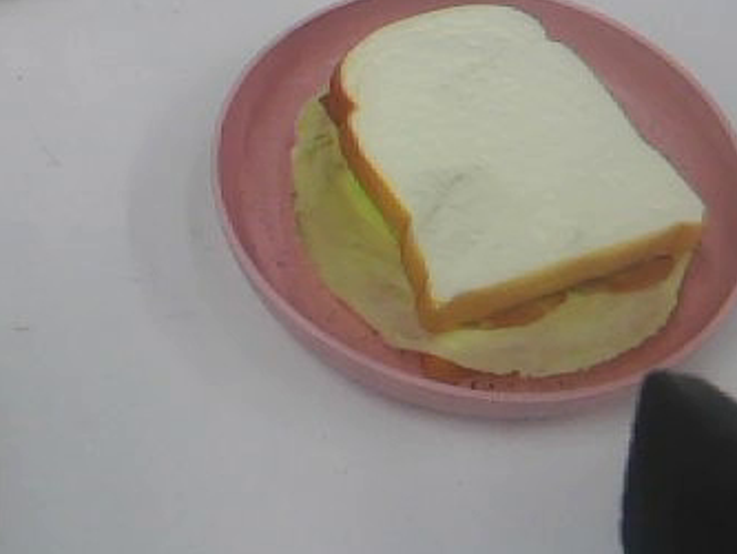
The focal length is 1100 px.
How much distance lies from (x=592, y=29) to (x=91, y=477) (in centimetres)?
27.8

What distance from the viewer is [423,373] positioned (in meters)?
0.39

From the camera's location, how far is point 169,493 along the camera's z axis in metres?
0.38

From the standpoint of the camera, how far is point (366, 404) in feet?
1.32

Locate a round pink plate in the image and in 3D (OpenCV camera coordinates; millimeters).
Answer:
(248, 151), at (-48, -50, 440)

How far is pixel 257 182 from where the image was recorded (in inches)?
17.18

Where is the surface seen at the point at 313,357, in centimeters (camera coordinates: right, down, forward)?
(-2.0, 3.0, 41.1)

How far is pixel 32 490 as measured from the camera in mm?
376

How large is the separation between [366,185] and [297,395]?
0.266ft

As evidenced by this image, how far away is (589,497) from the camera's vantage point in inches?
15.32

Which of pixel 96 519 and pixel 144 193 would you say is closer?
pixel 96 519

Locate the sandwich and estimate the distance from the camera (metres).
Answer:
(501, 151), 0.410 metres

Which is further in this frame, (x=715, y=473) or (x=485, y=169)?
(x=485, y=169)

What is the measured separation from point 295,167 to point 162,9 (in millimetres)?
129

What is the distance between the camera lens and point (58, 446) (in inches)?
15.15

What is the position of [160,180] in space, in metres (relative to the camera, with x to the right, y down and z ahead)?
(-0.086, -0.040, 0.452)

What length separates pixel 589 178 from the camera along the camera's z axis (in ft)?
1.33

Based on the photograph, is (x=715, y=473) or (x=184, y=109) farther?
(x=184, y=109)

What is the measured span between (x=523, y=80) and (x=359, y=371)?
0.13 metres
